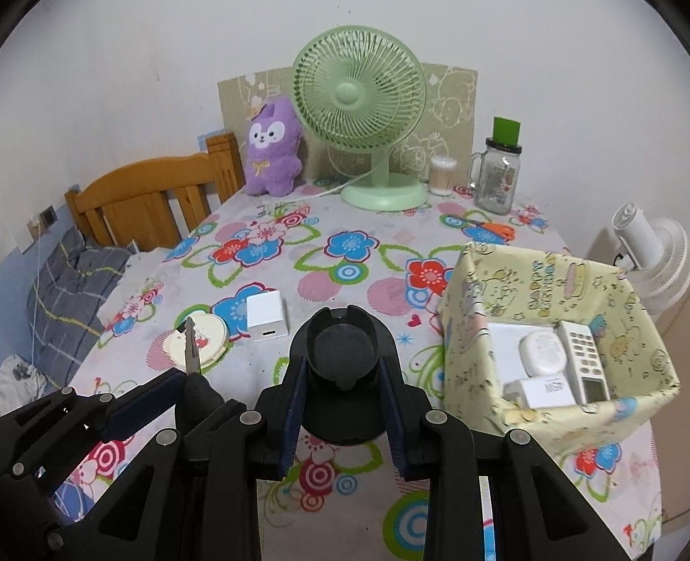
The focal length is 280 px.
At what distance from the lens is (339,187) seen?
21.41 inches

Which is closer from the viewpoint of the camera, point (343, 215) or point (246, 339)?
point (246, 339)

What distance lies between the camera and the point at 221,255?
0.407 metres

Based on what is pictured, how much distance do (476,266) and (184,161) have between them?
0.735 metres

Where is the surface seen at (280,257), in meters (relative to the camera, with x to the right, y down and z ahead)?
(-0.091, -0.034, 0.391)

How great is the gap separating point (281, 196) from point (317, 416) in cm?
53.2

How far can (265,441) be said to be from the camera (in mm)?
70

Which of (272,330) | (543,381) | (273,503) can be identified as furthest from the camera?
(272,330)

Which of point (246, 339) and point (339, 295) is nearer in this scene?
point (246, 339)

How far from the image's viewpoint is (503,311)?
24.2 cm

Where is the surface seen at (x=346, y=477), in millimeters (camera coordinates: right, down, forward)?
(2, 143, 168)

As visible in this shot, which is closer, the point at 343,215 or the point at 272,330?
the point at 272,330

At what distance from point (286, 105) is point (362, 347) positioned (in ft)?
1.900

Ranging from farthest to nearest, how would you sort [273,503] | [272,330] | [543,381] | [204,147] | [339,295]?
[204,147] > [339,295] > [272,330] > [543,381] > [273,503]

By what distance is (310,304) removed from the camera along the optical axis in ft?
1.020

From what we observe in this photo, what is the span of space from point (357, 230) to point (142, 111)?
752 millimetres

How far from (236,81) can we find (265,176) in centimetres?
27.4

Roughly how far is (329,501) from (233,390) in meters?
0.132

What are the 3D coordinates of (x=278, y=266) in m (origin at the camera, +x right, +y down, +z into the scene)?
(-0.089, -0.019, 0.371)

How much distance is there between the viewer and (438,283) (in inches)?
12.95

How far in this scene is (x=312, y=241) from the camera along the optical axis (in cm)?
41.5

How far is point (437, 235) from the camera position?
417mm

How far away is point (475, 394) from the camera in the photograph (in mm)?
134
